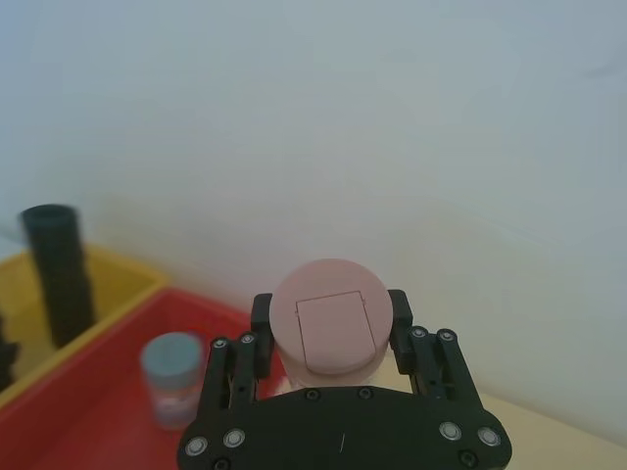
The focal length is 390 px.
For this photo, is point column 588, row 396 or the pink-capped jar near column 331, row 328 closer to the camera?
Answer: pink-capped jar near column 331, row 328
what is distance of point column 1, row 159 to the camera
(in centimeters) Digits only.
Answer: 52
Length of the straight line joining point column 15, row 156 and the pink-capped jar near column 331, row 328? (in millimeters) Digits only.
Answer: 555
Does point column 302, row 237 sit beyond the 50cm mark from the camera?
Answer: No.
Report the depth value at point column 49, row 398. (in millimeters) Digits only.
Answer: 310
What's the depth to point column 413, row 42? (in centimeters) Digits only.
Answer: 27
